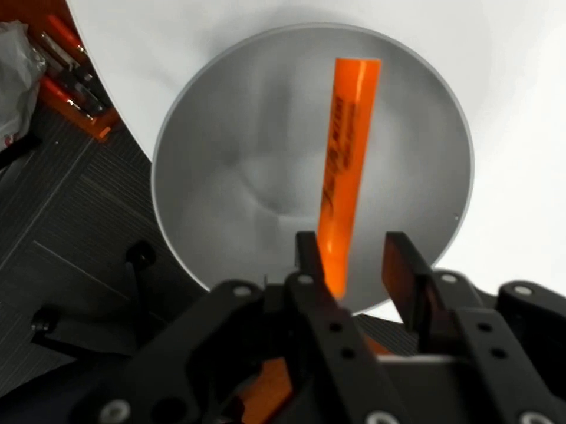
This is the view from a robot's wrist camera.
Need depth of the spot at (313, 209) from the camera.
about 0.304 m

What is the Euclidean distance between the spot at (159, 251) and the bowl near (250, 147)?
about 1.031 m

How far from the camera would you say the bowl near (250, 147) is?
about 0.283 m

Give the depth of the spot at (159, 251) relative to the camera.
about 1.245 m

the spot at (23, 348) vs the spot at (476, 120), which is further away
the spot at (23, 348)

Give me the direct distance from the spot at (23, 348) to the spot at (127, 247).
about 0.555 m

